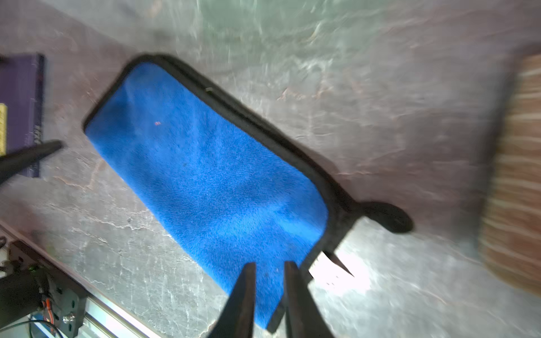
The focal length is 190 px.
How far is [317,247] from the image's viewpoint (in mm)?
163

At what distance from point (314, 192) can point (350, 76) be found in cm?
9.5

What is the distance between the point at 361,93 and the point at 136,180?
0.852ft

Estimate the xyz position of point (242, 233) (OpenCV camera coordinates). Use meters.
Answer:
(-0.024, 0.062, 0.188)

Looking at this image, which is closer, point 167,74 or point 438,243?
point 438,243

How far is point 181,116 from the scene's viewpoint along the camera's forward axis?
209 millimetres

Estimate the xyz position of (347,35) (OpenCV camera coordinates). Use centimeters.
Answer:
(6.7, -10.2, 15.8)

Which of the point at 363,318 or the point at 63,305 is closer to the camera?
the point at 363,318

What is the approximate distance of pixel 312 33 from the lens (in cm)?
16.7

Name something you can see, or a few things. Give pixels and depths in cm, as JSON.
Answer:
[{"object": "dishcloth", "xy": [211, 175], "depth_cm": 20.0}]

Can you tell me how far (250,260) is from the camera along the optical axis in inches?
7.25

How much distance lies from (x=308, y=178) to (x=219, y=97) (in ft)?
0.397

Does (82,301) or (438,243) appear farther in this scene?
(82,301)

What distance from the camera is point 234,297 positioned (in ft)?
0.232

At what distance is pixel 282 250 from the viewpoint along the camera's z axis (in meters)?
0.174

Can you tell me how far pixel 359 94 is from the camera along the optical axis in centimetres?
15.6

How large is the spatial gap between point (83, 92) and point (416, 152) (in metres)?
0.410

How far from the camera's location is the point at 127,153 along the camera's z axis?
23.5cm
